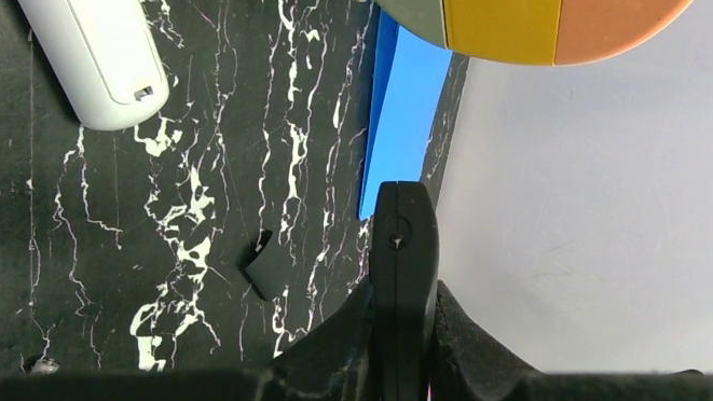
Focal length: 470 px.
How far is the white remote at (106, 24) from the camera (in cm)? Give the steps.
Physical size ≈ 4.4 cm
Endpoints: (47, 55), (141, 7)
Size in pixels = √((141 - 47)² + (55 - 7)²) = 106 px
Distance from the camera = focal length · physical size / size in pixels = 470 · 4.4 / 106 = 19.5 cm
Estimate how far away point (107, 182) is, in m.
0.238
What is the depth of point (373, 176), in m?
0.508
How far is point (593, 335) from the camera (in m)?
0.763
